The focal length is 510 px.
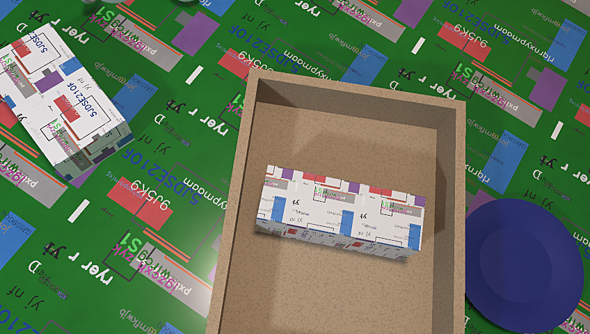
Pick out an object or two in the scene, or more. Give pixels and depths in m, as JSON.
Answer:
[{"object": "plate", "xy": [521, 266], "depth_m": 0.712}, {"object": "box", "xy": [60, 103], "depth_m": 0.652}]

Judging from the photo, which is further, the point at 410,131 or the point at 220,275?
the point at 410,131

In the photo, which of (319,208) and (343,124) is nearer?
(319,208)

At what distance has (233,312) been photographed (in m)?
0.653

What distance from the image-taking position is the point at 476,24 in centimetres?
84.3

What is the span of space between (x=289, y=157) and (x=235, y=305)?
215 millimetres

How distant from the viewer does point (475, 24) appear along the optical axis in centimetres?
84.3

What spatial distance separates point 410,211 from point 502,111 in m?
0.275

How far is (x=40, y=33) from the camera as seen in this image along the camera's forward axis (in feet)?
2.235

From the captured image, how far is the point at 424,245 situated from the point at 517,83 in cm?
31.5

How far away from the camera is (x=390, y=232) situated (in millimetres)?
627

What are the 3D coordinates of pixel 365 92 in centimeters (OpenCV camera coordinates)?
(9.6, -10.1, 69.5)

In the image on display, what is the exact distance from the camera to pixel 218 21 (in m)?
0.793

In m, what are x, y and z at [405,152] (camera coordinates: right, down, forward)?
(0.162, -0.022, 0.751)

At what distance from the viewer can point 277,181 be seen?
0.633m

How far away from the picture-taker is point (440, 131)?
2.459 feet

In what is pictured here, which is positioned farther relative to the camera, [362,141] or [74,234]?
[362,141]

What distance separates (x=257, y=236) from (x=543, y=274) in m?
0.400
